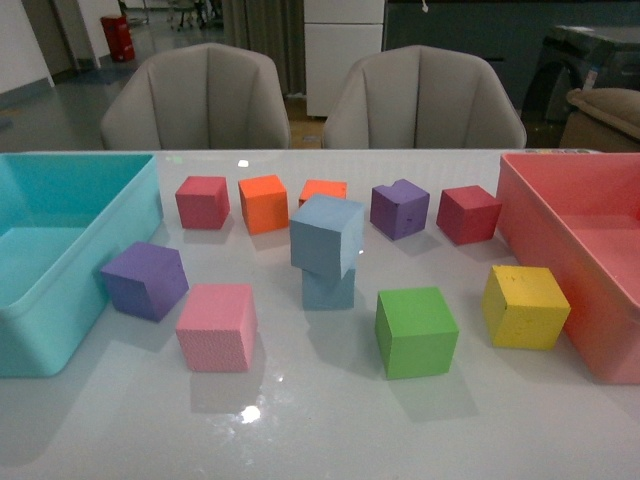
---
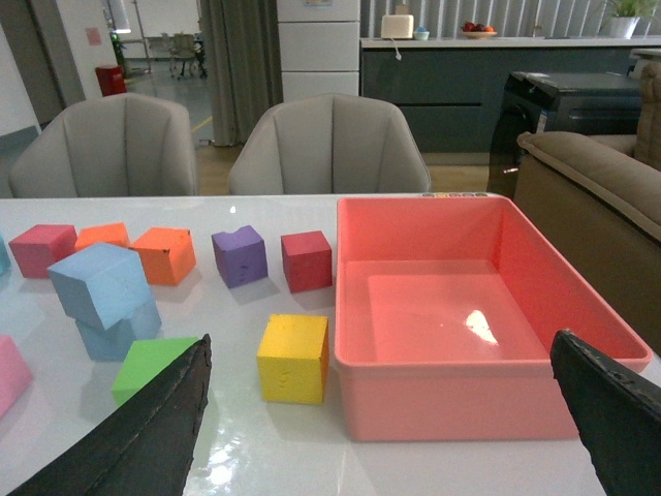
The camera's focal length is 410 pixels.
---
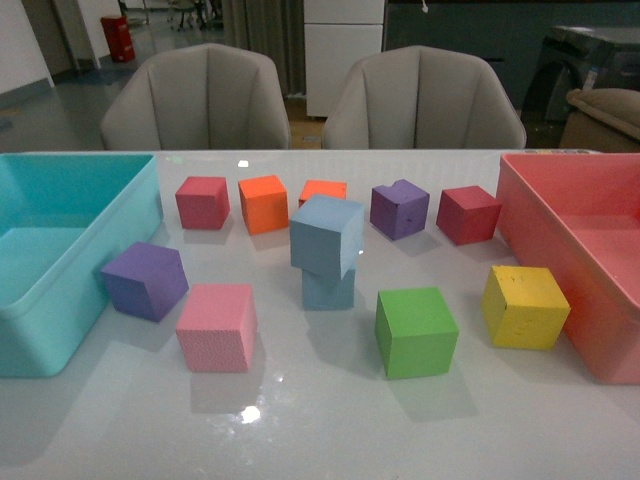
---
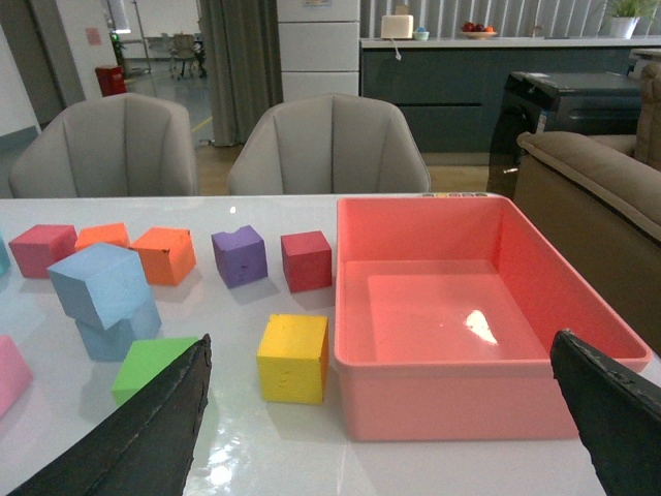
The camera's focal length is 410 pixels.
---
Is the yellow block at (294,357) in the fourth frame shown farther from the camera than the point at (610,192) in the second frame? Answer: No
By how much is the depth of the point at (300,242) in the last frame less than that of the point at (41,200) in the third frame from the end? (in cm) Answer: 31.2
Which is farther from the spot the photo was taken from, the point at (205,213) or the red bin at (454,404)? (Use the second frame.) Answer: point at (205,213)
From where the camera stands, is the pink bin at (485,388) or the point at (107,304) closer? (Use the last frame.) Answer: pink bin at (485,388)
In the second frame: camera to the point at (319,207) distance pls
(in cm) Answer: 82.6
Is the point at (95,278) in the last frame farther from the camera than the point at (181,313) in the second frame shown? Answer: No
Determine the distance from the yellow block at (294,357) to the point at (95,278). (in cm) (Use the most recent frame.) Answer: 20.4
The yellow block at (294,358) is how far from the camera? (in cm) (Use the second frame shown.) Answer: 37.2
